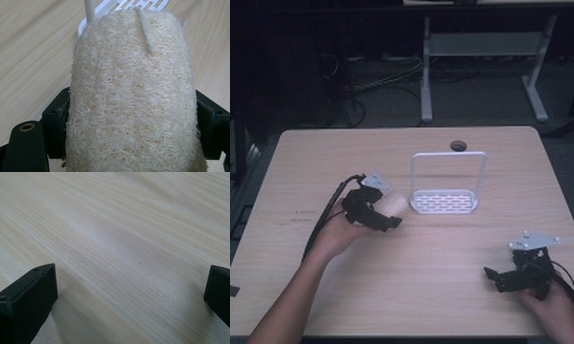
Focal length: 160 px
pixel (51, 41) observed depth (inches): 7.5
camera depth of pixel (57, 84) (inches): 6.6
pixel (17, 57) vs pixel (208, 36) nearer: pixel (17, 57)
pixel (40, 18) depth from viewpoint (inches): 8.0
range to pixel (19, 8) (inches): 8.1
